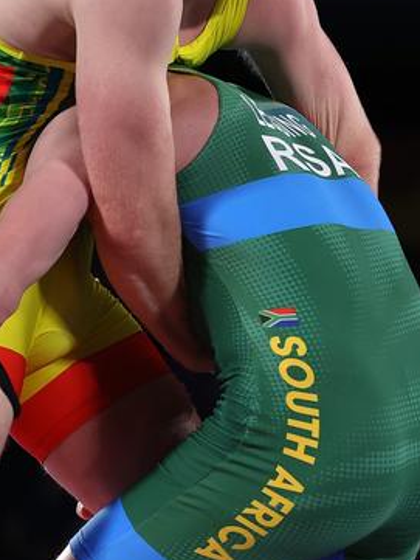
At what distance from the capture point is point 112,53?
5409 millimetres

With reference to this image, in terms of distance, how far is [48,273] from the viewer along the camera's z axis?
19.8 ft

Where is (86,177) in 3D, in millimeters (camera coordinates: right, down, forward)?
(-164, -135, 5631)

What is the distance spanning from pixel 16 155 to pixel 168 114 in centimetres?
52

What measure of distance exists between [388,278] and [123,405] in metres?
0.57

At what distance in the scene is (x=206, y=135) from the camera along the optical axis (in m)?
5.75

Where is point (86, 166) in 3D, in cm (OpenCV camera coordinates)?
(-16, -15, 558)

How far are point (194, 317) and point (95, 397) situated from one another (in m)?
0.36

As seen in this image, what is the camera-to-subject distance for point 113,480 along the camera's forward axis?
6.13 m

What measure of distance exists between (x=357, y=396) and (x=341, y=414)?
0.12ft

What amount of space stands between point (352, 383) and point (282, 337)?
0.11 meters

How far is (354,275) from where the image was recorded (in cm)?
565

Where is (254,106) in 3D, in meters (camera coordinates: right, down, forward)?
(0.06, -0.24, 5.91)

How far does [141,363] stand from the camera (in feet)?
20.4

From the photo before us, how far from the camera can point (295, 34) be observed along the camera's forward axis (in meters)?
6.38

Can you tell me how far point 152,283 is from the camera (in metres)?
5.70

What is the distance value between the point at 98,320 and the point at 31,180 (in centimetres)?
59

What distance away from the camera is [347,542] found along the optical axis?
569 centimetres
